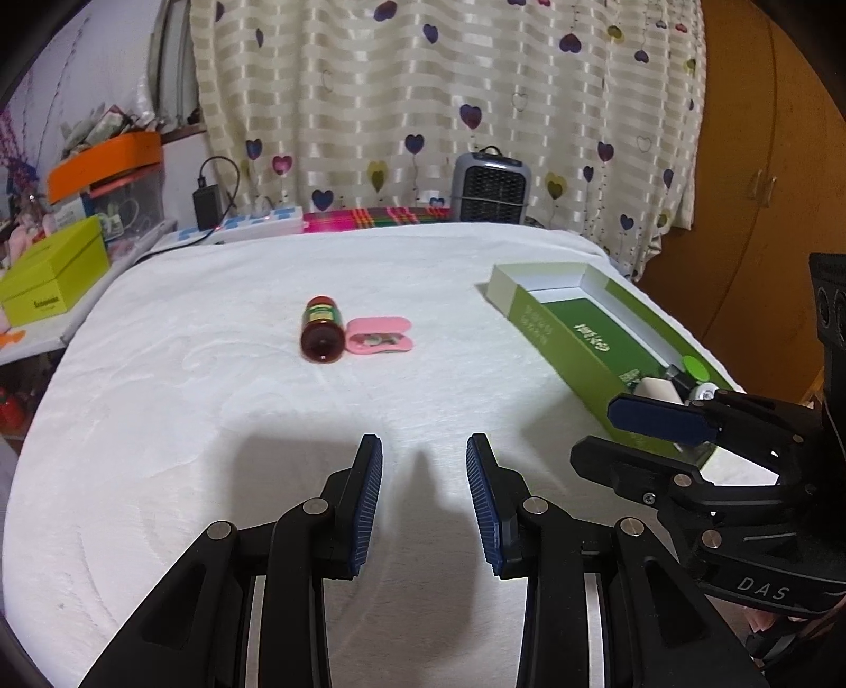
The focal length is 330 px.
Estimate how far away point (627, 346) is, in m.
0.274
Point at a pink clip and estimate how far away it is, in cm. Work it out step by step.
Location: (368, 335)
Edges: (378, 317), (380, 352)
Size in pixels = sqrt((380 - 378)^2 + (352 - 317)^2) = 35 px
Physical size ≈ 2.5 cm
Depth = focal length * physical size / size in pixels = 330 * 2.5 / 35 = 23.6 cm
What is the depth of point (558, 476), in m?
0.172
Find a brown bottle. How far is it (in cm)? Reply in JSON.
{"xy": [321, 340], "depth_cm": 20.6}
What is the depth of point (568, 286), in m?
0.345
